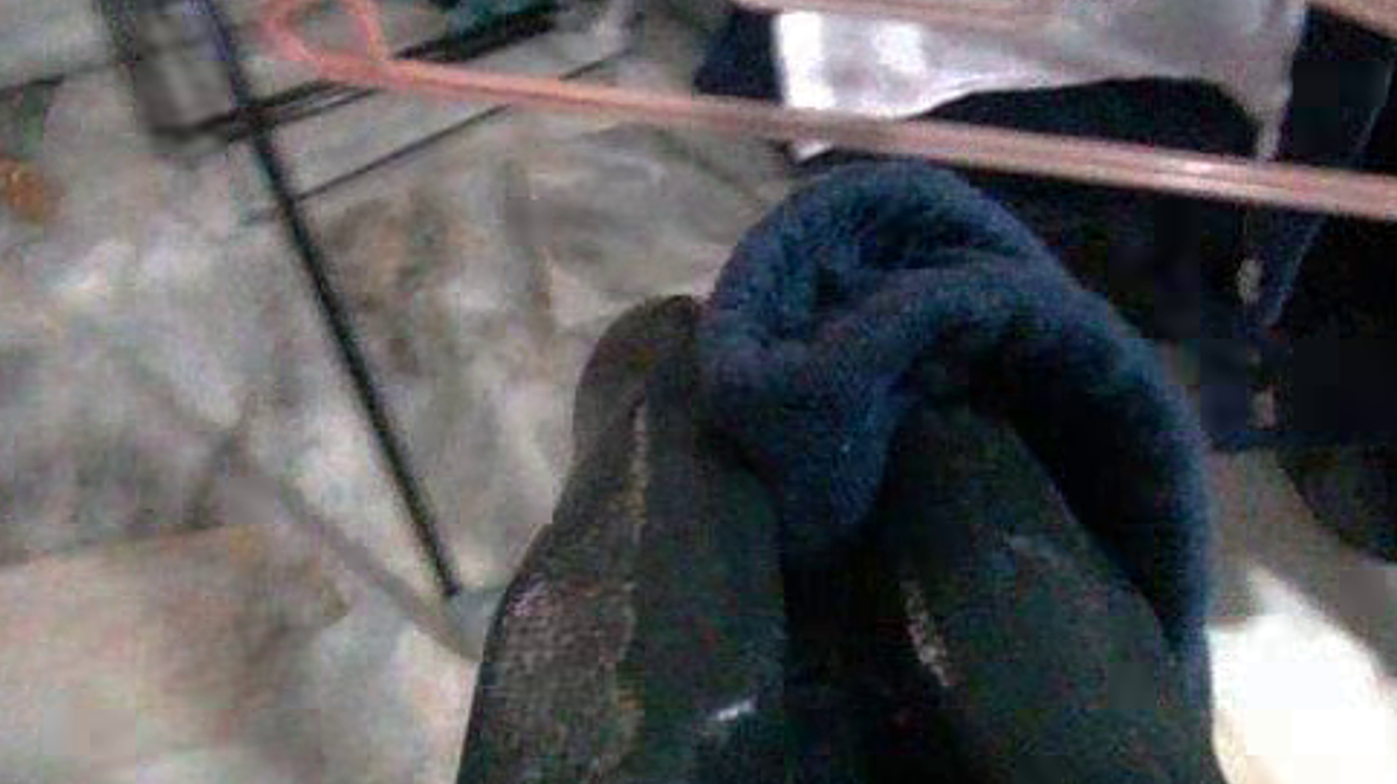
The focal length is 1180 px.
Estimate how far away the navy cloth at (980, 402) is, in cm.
7.5
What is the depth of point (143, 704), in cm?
85.6
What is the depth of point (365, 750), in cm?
83.2
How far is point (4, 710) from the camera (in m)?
0.852
